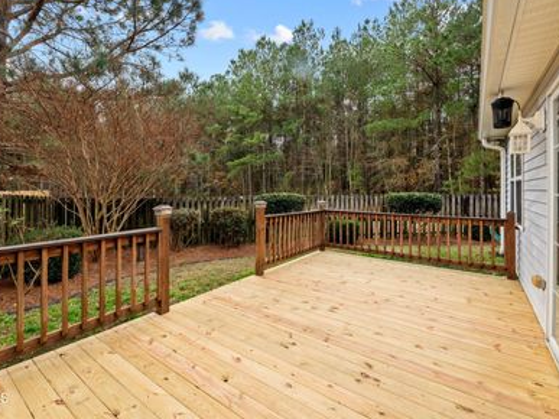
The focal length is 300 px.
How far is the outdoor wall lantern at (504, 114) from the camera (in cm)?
296.5
